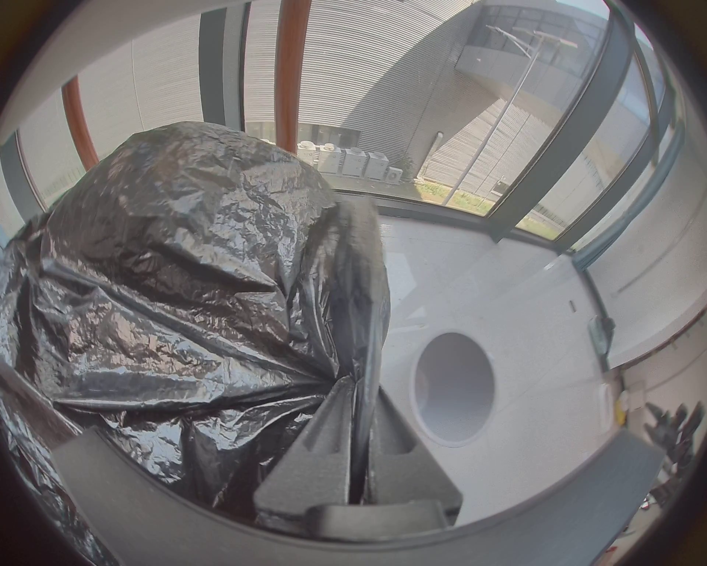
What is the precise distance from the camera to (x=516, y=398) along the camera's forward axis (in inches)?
22.56

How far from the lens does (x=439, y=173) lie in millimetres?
748

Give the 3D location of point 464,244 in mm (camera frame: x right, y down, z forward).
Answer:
(583, -207, 925)

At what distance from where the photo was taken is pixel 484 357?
0.351 metres

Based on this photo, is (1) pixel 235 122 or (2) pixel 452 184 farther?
(2) pixel 452 184

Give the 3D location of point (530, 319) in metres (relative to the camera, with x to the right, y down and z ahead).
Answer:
(0.965, 0.197, 0.814)

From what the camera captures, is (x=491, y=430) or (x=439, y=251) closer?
(x=491, y=430)

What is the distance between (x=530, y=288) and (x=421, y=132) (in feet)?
3.613

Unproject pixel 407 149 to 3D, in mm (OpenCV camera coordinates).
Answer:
(201, -515, 631)

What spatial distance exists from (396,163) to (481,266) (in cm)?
65.8

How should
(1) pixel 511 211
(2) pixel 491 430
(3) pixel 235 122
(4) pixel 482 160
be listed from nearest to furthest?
(3) pixel 235 122
(2) pixel 491 430
(4) pixel 482 160
(1) pixel 511 211

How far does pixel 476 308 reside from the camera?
0.727 meters

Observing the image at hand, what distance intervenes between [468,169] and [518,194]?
41.2 cm

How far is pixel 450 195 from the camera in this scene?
34.56 inches

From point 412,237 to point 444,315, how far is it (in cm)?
37.0

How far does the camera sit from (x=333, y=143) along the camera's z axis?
1.865 feet

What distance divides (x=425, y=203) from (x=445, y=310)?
556mm

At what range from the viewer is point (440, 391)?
1.474ft

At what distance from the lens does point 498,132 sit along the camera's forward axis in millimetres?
563

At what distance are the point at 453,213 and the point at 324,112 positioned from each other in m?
0.817

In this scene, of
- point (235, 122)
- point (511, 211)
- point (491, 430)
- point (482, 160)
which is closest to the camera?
point (235, 122)

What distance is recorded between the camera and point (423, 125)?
546 millimetres

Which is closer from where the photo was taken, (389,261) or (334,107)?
(334,107)
